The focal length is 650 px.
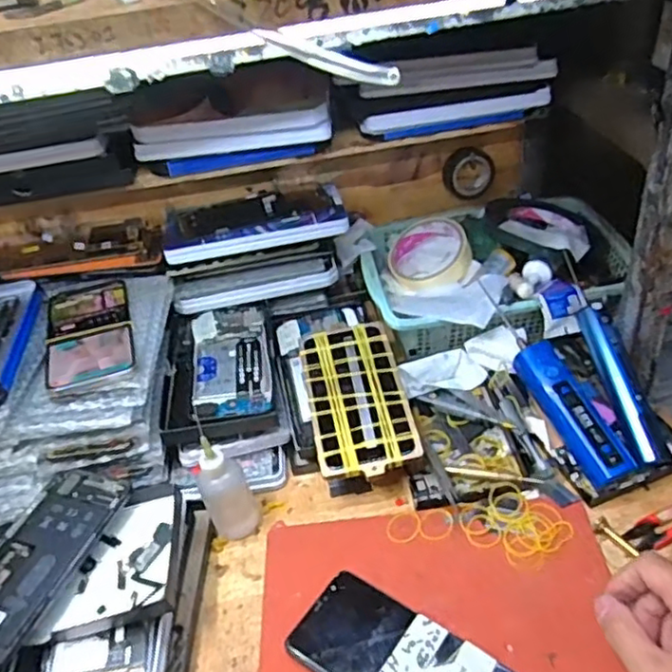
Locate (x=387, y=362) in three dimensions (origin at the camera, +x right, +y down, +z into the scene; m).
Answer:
(0.048, 0.024, 0.597)

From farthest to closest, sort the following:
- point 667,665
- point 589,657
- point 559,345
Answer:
point 559,345, point 589,657, point 667,665

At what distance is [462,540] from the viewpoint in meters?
0.51

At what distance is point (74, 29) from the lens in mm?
295

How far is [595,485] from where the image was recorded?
0.52 metres

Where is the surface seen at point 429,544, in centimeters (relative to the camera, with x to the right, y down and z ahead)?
(7.3, 16.3, 50.9)

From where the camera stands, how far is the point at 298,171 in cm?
69.8

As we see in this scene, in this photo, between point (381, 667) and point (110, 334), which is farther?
point (110, 334)

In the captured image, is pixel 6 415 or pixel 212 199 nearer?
pixel 6 415

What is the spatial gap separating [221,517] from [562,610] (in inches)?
10.25

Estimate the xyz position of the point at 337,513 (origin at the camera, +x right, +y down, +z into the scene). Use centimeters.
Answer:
(0.1, 14.8, 54.5)

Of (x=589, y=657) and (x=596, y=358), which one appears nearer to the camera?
(x=589, y=657)

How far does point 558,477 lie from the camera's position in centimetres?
53.8

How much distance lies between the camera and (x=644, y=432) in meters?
0.53

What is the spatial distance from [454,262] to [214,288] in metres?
0.25

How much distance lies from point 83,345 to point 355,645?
0.32 metres

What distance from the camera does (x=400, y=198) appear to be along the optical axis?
74.2 centimetres

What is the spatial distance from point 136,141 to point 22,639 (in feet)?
1.32

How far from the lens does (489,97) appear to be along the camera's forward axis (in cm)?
59.9

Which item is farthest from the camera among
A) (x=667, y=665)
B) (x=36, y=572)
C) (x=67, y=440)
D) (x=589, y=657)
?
(x=67, y=440)

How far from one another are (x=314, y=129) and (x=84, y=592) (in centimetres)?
41.3

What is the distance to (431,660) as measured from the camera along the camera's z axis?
42.9 centimetres

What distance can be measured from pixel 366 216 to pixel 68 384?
379mm
